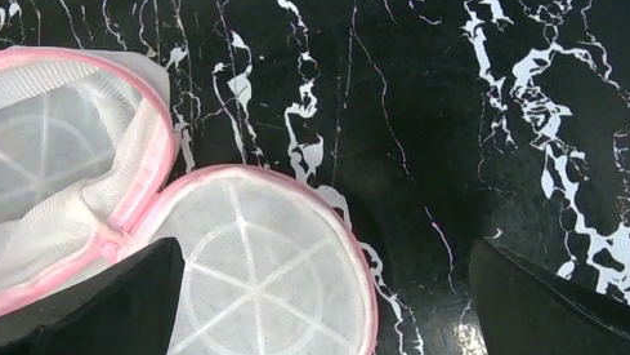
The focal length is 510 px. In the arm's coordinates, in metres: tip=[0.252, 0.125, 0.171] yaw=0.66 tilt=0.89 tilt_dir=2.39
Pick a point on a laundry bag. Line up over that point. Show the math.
Laundry bag: at (44, 151)
Spot straight below the gripper: (380, 219)
Gap right in the image ≈ -0.224 m
Gap up in the image ≈ 0.046 m
Image right, in the arm's axes = (cos(yaw), sin(yaw)) = (cos(0.66), sin(0.66)) = (0.790, 0.613)
Image up, in the arm's axes = (-sin(yaw), cos(yaw)) = (-0.613, 0.790)
Move = gap right × image right + gap up × image up = -0.224 × (0.790, 0.613) + 0.046 × (-0.613, 0.790) = (-0.205, -0.101) m
New position = tip + move = (0.252, 0.125) + (-0.205, -0.101) = (0.047, 0.024) m
Distance to move = √((-0.205)² + (-0.101)²) = 0.229 m
Lined up to begin with (within 0.02 m)? 0.229 ≥ 0.02, so no
